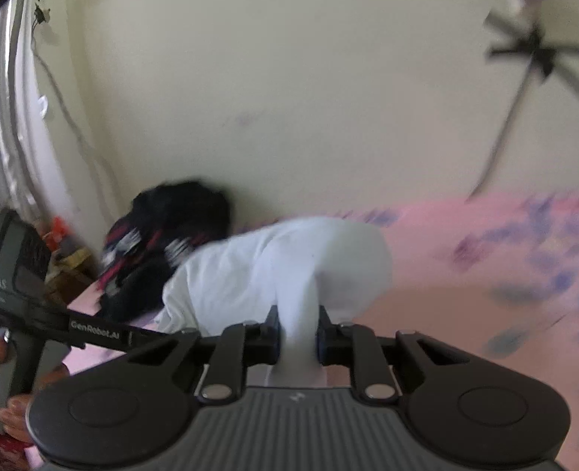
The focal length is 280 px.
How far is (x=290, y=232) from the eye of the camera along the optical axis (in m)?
0.155

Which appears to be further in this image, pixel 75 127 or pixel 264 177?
pixel 75 127

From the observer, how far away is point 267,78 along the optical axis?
0.397 meters

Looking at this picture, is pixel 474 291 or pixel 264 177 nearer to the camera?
pixel 474 291

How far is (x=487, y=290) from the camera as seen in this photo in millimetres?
223

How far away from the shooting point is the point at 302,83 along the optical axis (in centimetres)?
38.3

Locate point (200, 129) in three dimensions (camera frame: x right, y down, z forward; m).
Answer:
(-0.176, -0.209, 0.498)

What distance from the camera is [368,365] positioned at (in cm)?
6.6

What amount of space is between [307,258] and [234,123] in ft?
1.332

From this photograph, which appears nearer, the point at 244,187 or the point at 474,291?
the point at 474,291

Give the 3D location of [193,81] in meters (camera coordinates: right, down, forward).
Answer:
(-0.184, -0.293, 0.447)

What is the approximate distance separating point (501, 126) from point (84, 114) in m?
1.009

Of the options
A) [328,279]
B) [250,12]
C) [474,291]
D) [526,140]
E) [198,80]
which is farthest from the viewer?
[198,80]

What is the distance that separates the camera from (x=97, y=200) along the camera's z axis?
684 mm

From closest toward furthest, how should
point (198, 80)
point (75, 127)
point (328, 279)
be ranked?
point (328, 279), point (198, 80), point (75, 127)

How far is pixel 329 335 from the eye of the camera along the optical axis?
0.298 feet

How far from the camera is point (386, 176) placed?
408mm

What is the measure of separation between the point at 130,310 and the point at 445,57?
597mm

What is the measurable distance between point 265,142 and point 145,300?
0.328 meters

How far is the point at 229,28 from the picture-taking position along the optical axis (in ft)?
1.211

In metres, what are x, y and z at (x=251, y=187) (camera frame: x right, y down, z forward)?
(-0.074, -0.092, 0.522)

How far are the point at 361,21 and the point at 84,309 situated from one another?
71.5 cm

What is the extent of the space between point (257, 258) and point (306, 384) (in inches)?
2.89
